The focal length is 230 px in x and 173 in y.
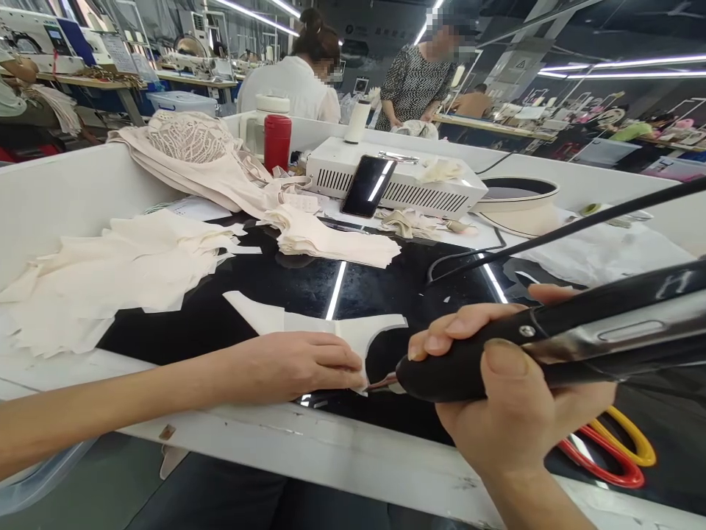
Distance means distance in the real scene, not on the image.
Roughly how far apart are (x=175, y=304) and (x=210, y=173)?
0.30 metres

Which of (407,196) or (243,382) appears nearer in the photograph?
(243,382)

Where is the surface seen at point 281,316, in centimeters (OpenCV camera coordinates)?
(-8.9, 8.5, 26.9)

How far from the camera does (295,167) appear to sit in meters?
0.62

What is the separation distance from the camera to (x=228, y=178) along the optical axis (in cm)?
37.6

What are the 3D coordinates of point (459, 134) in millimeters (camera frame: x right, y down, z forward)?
(1150, -1944, 2866)

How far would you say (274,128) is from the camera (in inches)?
19.43

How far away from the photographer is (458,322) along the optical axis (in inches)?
5.80

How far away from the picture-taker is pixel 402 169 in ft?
1.92

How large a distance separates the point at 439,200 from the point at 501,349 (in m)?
0.52

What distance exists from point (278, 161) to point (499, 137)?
3552 millimetres

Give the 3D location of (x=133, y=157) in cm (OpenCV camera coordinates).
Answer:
(-33.2, -21.9, 28.4)

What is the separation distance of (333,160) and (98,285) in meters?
0.52

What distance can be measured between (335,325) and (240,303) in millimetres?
124

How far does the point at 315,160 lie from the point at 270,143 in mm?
147

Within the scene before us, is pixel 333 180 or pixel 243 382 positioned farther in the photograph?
pixel 333 180

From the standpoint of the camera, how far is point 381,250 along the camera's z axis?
43.3cm

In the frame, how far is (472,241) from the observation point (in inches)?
22.67

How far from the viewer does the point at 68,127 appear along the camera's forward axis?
1.18 m

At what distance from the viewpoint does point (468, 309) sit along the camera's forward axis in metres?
0.15
